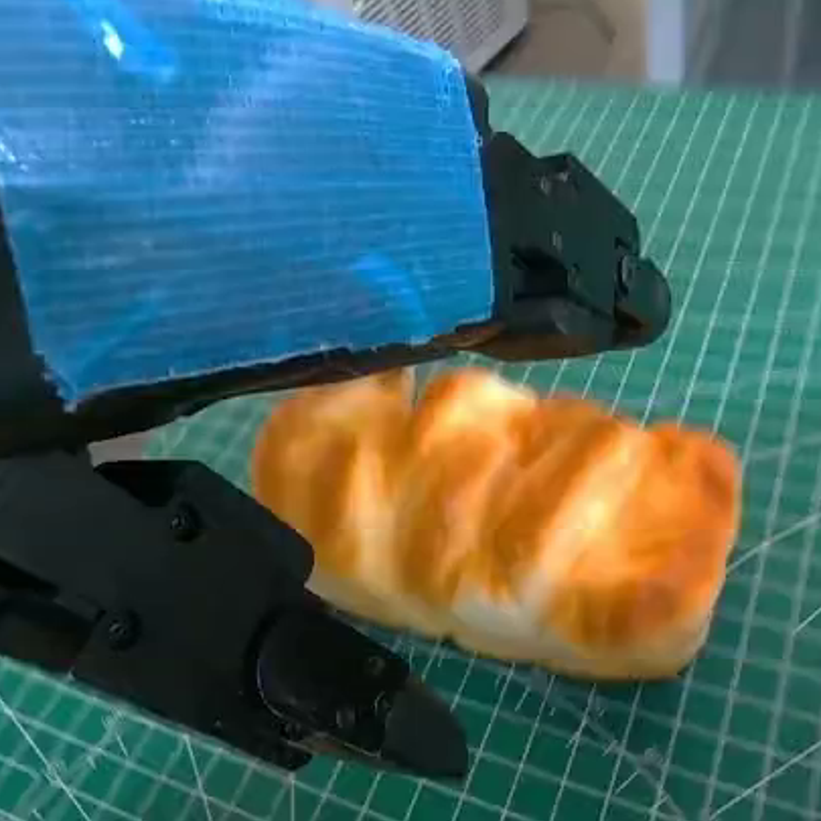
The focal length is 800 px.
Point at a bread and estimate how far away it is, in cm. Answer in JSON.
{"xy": [513, 524], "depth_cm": 15.7}
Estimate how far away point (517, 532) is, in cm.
15.6
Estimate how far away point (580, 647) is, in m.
0.156
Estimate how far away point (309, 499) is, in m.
0.173
